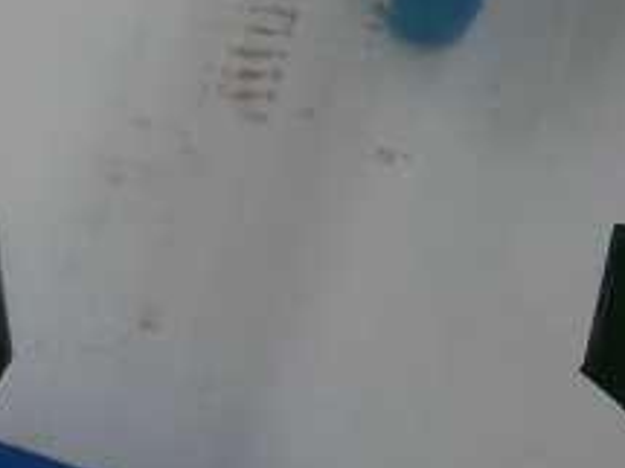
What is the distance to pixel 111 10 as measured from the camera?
1.055 feet

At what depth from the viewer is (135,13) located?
1.053ft

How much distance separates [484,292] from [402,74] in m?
0.112

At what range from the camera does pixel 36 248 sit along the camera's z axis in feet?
1.029

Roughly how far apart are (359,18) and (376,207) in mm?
95

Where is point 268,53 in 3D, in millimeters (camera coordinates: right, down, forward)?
(-23, -91, 318)

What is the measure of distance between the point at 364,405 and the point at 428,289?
6.3 centimetres

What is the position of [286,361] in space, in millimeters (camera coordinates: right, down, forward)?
(-14, 62, 308)

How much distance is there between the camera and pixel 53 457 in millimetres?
306

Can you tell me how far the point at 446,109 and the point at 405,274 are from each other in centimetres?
8.3

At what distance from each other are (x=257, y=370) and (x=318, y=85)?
14.4 centimetres

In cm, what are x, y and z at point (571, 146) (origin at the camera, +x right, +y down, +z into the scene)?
(12.0, -4.1, 31.4)

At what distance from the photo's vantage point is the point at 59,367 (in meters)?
0.309

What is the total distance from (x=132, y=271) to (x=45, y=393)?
0.077m

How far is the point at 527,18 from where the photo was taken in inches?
12.53

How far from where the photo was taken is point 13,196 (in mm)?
316

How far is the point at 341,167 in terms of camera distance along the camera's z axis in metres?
0.314

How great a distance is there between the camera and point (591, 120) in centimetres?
31.5
